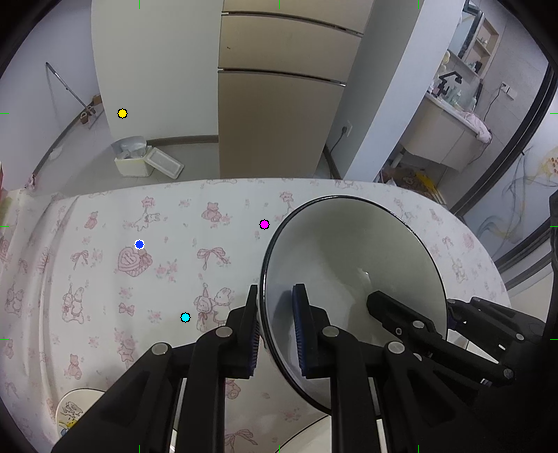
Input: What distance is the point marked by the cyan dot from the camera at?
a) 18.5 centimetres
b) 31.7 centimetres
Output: a
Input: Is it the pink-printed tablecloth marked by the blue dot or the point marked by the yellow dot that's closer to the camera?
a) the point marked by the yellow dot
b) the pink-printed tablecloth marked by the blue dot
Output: b
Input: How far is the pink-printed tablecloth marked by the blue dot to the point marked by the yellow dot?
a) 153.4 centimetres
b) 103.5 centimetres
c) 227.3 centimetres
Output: a
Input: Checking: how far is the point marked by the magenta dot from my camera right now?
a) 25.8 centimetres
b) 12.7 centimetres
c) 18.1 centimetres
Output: a
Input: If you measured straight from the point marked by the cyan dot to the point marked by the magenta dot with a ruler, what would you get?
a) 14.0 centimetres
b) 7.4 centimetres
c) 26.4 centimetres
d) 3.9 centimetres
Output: a
